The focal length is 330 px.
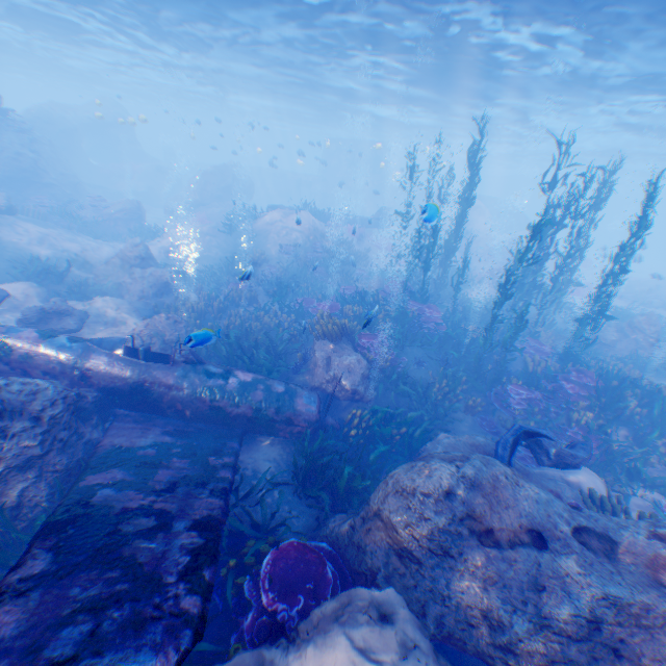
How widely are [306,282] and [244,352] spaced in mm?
8831

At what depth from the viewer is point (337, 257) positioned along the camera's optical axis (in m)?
22.1

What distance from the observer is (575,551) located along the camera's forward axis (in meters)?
4.75

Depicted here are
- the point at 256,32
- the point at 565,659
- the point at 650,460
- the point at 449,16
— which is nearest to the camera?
the point at 565,659

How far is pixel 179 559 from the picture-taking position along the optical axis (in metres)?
3.66

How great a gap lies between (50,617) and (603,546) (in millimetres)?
6725

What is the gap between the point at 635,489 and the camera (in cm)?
827

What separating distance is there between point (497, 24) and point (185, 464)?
1976cm

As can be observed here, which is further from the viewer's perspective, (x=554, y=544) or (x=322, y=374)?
(x=322, y=374)

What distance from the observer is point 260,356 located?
10.3 meters

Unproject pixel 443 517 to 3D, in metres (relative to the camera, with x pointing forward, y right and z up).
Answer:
(5.10, 1.70, -2.83)

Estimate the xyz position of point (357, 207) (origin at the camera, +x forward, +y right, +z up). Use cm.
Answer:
(4403, 323, 1658)

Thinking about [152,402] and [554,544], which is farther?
[152,402]

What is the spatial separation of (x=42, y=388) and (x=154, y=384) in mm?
2124

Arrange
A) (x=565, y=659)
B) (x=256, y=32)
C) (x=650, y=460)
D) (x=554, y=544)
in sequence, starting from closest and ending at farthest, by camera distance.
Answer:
1. (x=565, y=659)
2. (x=554, y=544)
3. (x=650, y=460)
4. (x=256, y=32)

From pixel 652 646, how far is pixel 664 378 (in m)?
14.1

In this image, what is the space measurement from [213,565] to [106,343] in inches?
235

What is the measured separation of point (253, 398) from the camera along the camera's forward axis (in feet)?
26.3

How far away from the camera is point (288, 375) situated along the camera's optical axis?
10.7 meters

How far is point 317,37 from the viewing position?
18.1m

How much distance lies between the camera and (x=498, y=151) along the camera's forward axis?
4819cm

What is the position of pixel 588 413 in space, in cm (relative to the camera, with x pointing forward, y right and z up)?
(994, 762, -241)

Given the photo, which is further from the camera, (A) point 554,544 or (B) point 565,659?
(A) point 554,544
